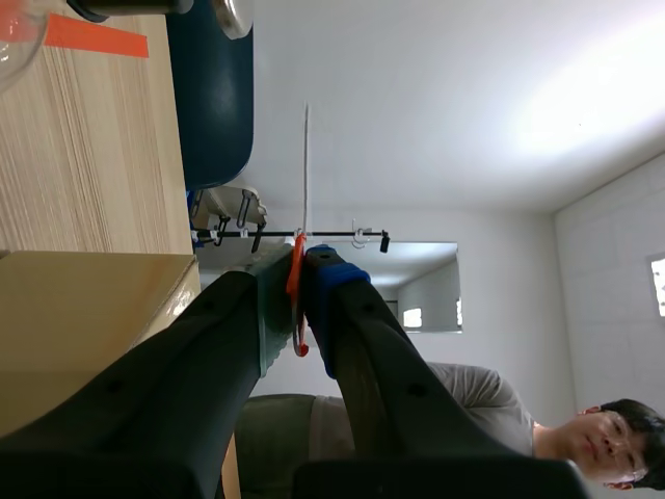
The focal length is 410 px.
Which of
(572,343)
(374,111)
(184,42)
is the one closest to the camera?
(184,42)

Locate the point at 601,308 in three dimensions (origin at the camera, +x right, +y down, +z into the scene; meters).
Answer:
(1.472, 0.345, 2.258)

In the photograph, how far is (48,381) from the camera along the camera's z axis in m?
0.143

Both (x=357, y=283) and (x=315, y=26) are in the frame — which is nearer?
(x=357, y=283)

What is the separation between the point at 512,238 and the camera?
2.650 m

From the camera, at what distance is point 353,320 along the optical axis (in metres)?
0.087

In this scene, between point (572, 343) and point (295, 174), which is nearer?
point (295, 174)

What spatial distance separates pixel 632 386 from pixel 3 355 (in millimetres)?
2595

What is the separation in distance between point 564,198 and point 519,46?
1429mm

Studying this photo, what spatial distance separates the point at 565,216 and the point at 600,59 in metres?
1.434

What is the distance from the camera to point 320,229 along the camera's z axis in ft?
8.755

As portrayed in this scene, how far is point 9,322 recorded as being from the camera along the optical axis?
16.6 cm

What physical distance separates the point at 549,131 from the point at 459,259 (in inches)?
42.65

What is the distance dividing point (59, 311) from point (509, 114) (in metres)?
1.738

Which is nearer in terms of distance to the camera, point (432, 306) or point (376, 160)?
point (376, 160)

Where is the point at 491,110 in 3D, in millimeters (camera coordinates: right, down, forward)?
(603, -537, 1593)

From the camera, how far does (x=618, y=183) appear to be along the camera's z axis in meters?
2.132

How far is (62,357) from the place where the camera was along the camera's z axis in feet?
0.497

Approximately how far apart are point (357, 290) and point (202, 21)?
51.3 centimetres

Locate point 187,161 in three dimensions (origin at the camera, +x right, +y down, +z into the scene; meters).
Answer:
(-0.203, -0.114, 0.543)

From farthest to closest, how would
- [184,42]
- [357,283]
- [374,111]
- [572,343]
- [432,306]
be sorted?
[432,306] → [572,343] → [374,111] → [184,42] → [357,283]

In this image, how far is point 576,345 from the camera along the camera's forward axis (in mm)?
2455

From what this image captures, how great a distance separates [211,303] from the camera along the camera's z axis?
0.091 m
